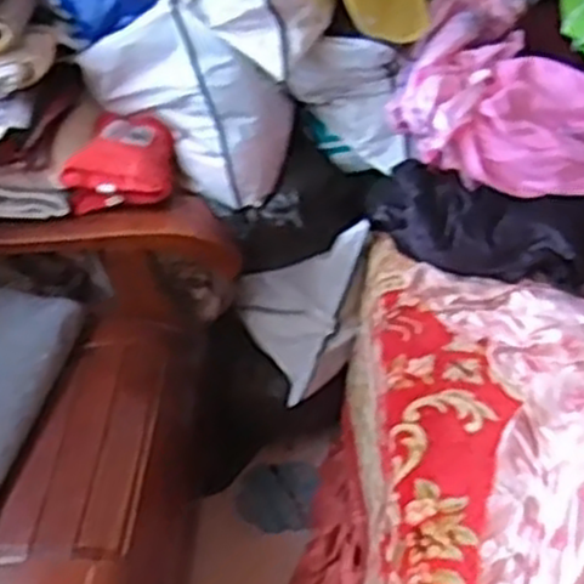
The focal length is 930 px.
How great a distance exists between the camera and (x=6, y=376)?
1.40 m

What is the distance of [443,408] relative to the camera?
1.26 m

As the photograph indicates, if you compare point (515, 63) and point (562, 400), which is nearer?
point (562, 400)

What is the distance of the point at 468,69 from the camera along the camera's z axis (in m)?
1.44

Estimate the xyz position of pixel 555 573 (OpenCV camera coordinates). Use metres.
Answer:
(0.297, 0.317, 1.017)

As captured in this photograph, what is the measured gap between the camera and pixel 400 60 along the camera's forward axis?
1.47 metres

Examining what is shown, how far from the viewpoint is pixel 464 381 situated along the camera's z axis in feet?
4.25

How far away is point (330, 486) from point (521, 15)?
0.88m

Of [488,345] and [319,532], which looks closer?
[488,345]

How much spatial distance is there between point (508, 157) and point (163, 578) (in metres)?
0.77

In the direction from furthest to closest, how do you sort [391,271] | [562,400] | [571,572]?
[391,271] > [562,400] > [571,572]

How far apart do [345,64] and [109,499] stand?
0.75 metres

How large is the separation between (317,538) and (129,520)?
0.42m

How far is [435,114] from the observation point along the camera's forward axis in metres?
1.38

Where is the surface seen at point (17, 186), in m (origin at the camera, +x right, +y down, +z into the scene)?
(-0.414, -0.161, 1.472)

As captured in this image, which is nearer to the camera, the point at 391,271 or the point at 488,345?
the point at 488,345

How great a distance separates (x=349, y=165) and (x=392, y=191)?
121 mm

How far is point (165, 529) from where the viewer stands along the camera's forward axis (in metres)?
1.34

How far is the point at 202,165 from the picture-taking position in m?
1.52

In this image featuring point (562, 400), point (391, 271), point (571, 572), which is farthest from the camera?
point (391, 271)

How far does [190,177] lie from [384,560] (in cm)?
70.7

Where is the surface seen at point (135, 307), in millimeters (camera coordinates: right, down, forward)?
(-241, 25, 1486)

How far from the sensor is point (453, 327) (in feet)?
4.56
